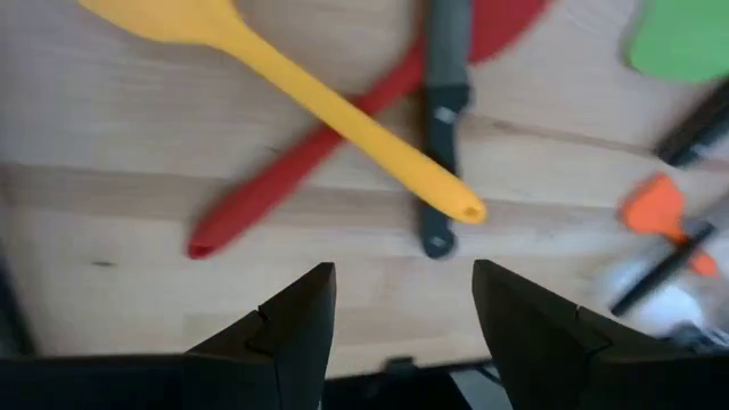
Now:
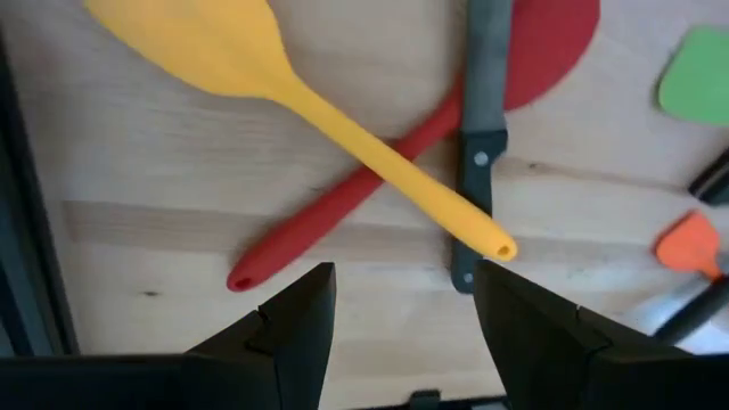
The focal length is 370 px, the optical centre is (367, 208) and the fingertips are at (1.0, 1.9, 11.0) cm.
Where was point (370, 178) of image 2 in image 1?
[331, 136]
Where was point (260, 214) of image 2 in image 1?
[215, 177]
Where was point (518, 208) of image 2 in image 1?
[486, 170]
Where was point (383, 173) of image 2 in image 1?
[342, 130]
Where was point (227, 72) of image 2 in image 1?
[163, 14]
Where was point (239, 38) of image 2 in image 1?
out of view
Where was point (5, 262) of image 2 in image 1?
out of view
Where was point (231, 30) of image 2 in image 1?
out of view
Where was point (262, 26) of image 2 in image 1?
out of view
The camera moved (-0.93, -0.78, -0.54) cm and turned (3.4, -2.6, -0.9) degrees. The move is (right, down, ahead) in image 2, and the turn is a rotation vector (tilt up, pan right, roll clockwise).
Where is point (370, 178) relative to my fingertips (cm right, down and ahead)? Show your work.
Match in image 1: (331, 136)
Lens distortion: small
Corrected for the turn = (331, 136) rotated by (-3.4, 2.6, 0.9) degrees = (349, 158)
Disparity in x = 349 − 370 = -21 px
Pixels from centre = 349 − 367 = -18 px
Depth = (focal length × move right − pixels from centre × move ahead) ÷ disparity = (370 × (-0.93) − (-18) × (-0.54)) ÷ (-21) = (-344.1 − 9.72) ÷ (-21) = -353.82 ÷ (-21) = 16.8 cm
Right of the camera = (x − centre x) × depth ÷ focal length = (370 − 367) × 16.8 ÷ 370 = 0.1 cm
Down from the camera = (y − centre y) × depth ÷ focal length = (178 − 208) × 16.8 ÷ 370 = -1.4 cm
From the fingertips = (right, down, depth) − fingertips = (0.1, -1.4, 16.8) − (1.0, 1.9, 11.0) = (-0.9, -3.3, 5.8) cm
Would the fingertips close on that exact spot? no
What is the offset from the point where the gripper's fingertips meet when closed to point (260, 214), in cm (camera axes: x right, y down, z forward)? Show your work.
Match in image 1: (215, 177)
Lens distortion: small
Corrected for the turn = (215, 177) rotated by (-3.4, 2.6, 0.9) degrees = (235, 197)
Disparity in x = 235 − 260 = -25 px
Pixels from centre = 235 − 367 = -132 px
Depth = (focal length × move right − pixels from centre × move ahead) ÷ disparity = (370 × (-0.93) − (-132) × (-0.54)) ÷ (-25) = (-344.1 − 71.28) ÷ (-25) = -415.38 ÷ (-25) = 16.6 cm
Right of the camera = (x − centre x) × depth ÷ focal length = (260 − 367) × 16.6 ÷ 370 = -4.8 cm
Down from the camera = (y − centre y) × depth ÷ focal length = (214 − 208) × 16.6 ÷ 370 = 0.3 cm
From the fingertips = (right, down, depth) − fingertips = (-4.8, 0.3, 16.6) − (1.0, 1.9, 11.0) = (-5.8, -1.6, 5.6) cm
Would the fingertips close on that exact spot? no
